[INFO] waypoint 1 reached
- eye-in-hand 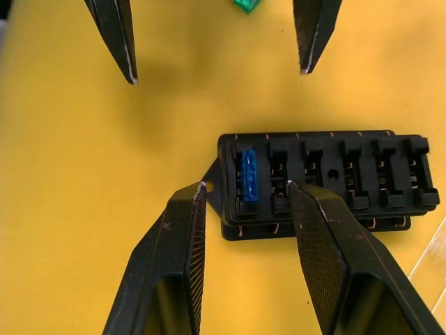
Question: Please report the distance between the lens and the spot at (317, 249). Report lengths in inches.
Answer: Looking through the camera, the spot at (317, 249) is about 2.8 in away.

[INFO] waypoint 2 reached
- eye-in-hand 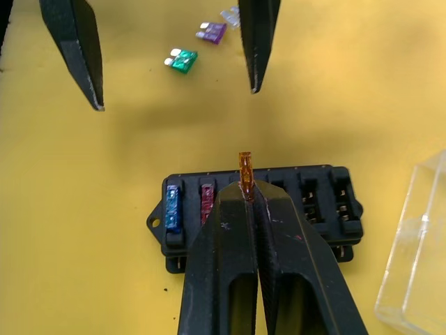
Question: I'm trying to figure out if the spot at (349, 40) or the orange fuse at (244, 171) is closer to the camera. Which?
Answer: Between the spot at (349, 40) and the orange fuse at (244, 171), the one that comes first in depth is the orange fuse at (244, 171).

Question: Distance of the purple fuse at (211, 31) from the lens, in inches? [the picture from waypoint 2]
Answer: The range from the camera to the purple fuse at (211, 31) is 7.6 in.

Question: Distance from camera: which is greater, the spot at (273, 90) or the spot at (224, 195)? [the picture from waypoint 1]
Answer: Of the pair the spot at (273, 90) and the spot at (224, 195), the one farther out is the spot at (273, 90).

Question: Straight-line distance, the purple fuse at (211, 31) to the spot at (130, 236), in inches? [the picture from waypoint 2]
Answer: Straight-line distance, the purple fuse at (211, 31) to the spot at (130, 236): 5.8 in.

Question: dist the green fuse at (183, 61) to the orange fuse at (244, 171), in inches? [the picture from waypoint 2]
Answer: Taking depth into account, the green fuse at (183, 61) and the orange fuse at (244, 171) are 4.3 in apart.

